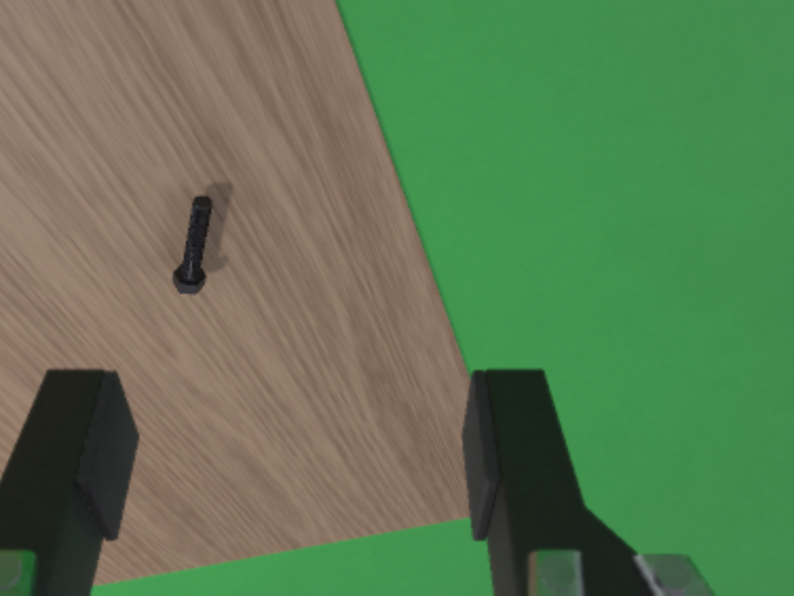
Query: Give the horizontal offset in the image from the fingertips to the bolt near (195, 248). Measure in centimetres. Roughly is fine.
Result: 4 centimetres to the left.
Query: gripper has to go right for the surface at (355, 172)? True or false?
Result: True.
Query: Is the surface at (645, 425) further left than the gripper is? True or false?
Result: False.
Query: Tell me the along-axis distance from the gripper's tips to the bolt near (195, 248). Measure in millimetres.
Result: 95 millimetres.
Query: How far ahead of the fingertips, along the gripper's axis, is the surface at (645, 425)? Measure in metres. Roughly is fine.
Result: 0.12 metres.
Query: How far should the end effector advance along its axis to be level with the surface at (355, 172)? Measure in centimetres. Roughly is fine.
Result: 10 centimetres.
